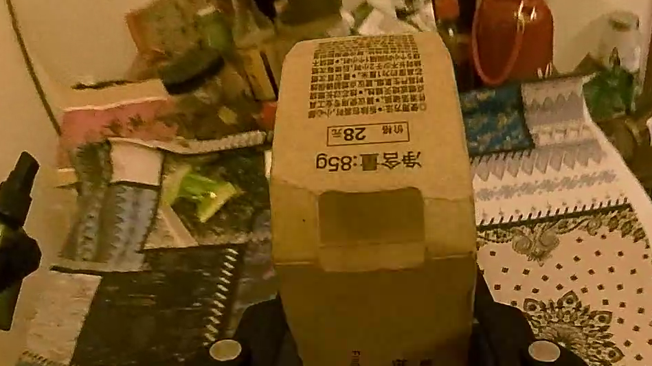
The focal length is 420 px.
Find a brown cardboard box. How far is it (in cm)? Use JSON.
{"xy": [369, 185], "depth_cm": 7.8}
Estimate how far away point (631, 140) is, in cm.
68.7
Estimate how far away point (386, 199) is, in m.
0.078
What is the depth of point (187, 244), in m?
0.457
